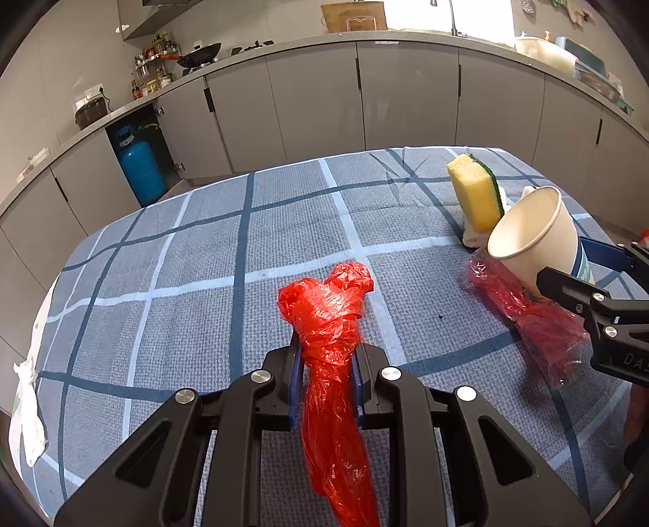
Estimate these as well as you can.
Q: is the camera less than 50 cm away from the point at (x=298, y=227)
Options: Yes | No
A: Yes
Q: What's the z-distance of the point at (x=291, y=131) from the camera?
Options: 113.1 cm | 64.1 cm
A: 113.1 cm
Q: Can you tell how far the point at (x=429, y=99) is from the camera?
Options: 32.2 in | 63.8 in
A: 32.2 in
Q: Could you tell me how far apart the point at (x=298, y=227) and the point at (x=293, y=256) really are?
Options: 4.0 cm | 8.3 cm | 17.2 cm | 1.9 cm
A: 4.0 cm
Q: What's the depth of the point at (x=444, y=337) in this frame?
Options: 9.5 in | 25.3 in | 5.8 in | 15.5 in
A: 5.8 in
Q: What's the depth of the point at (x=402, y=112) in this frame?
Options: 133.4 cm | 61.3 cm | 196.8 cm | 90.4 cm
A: 90.4 cm
